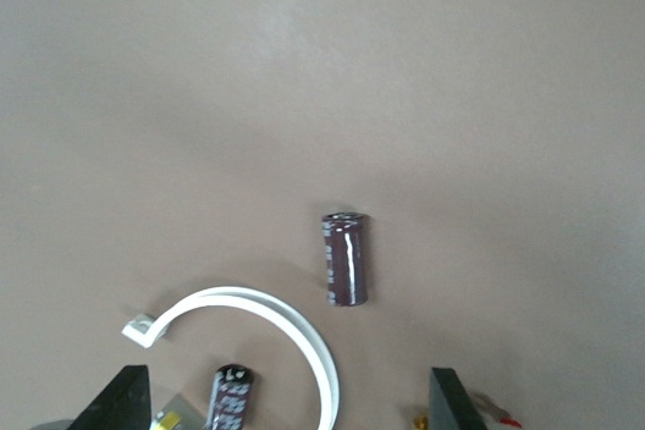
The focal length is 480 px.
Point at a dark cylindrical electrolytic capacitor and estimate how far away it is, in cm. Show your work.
Location: (343, 227)
Edges: (343, 213), (345, 305)
Size in pixels = √((345 − 343)² + (305 − 213)²) = 92 px
Actual size ≈ 6.4 cm
Depth = focal length × actual size ÷ size in pixels = 480 × 6.4 ÷ 92 = 33.4 cm
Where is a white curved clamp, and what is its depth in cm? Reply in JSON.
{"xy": [145, 330], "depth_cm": 37.9}
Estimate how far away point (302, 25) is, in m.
0.327
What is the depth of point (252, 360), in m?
0.381
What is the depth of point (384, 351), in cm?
35.3
